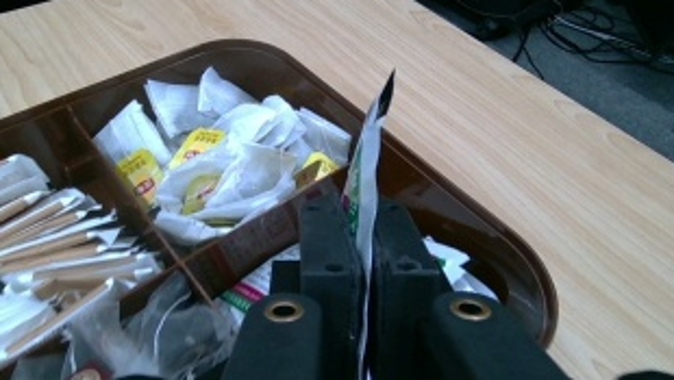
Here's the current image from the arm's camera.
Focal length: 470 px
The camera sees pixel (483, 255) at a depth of 9.5 inches.
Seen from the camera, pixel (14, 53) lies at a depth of 14.7 inches.
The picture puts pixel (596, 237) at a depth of 12.2 inches.
